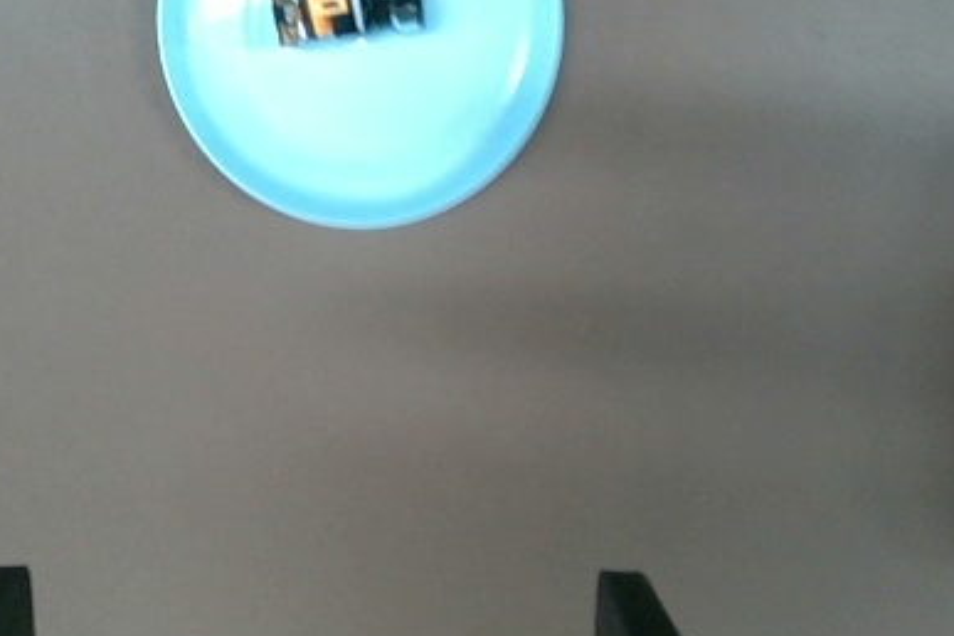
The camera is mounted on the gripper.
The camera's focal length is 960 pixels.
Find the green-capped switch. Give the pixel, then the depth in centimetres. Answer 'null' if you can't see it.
null
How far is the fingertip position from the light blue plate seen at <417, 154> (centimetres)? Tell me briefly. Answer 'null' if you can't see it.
roughly 31.9 cm
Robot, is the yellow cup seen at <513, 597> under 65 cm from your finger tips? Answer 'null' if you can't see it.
null
